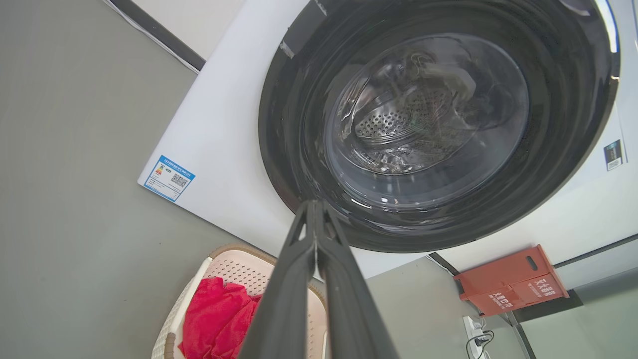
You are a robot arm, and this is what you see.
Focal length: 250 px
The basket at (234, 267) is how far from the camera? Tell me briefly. About 43.7 cm from the camera.
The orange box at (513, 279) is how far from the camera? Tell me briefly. About 122.0 cm from the camera.
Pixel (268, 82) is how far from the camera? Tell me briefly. About 29.9 cm from the camera.
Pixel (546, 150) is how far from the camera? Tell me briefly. About 34.7 cm from the camera.
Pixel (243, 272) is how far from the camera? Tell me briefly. About 45.0 cm from the camera.
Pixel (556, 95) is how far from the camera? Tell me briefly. About 29.8 cm from the camera.
